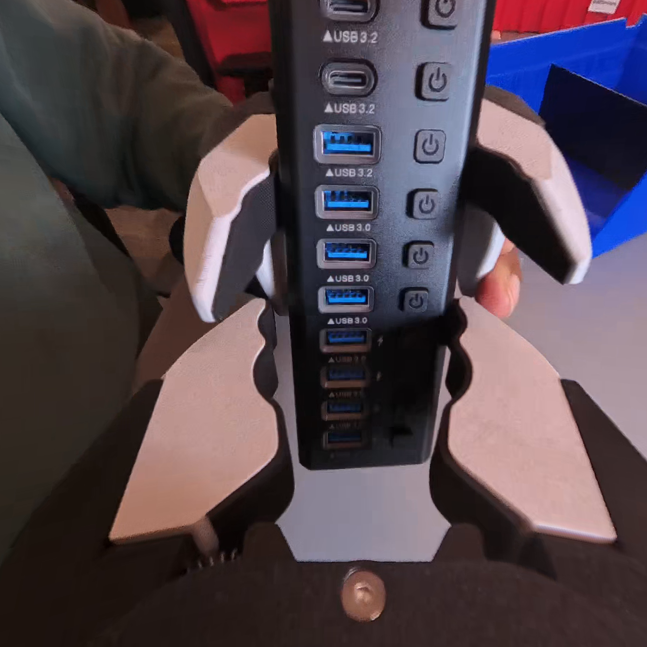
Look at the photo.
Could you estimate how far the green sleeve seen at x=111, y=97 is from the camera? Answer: 30.2 centimeters or so.
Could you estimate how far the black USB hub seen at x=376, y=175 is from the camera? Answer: 9.9 centimeters or so.
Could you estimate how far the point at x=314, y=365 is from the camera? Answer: 12.2 centimeters or so.
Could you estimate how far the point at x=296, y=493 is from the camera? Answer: 21.4 centimeters or so.
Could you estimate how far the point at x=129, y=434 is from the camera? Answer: 8.1 centimeters or so.
